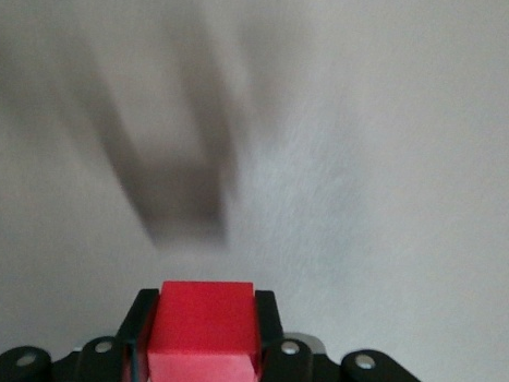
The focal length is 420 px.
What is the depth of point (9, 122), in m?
0.179
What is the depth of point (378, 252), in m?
0.208
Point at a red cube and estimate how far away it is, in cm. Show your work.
Location: (201, 348)
Endpoints: (147, 353), (259, 353)
Size in the image = 259 − 147 = 112 px
True size ≈ 3.3 cm
Depth = focal length × true size ÷ size in the image = 420 × 3.3 ÷ 112 = 12.4 cm
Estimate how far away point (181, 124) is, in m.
0.180
